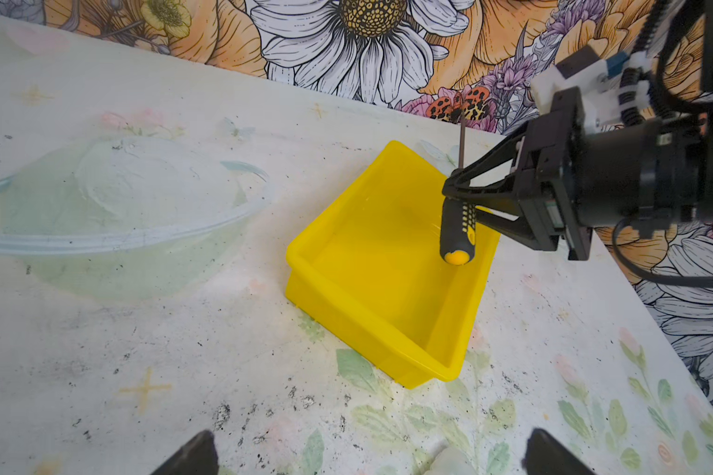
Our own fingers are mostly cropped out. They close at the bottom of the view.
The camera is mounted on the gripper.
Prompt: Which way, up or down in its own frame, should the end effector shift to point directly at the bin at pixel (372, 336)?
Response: down

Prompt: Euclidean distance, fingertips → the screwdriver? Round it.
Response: 18 cm

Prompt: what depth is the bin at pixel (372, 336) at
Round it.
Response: 26 cm

